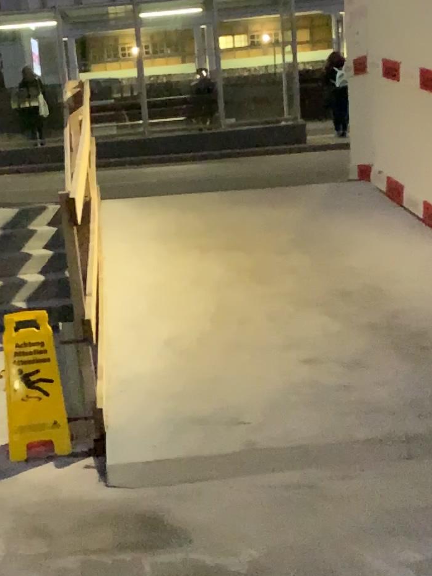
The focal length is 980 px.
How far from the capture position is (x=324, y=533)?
131 inches

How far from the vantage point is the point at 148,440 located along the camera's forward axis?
4.15 meters

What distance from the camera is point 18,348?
4.44 meters

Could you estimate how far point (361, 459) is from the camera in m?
3.91

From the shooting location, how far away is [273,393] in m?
4.58

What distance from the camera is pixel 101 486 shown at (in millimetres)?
3787
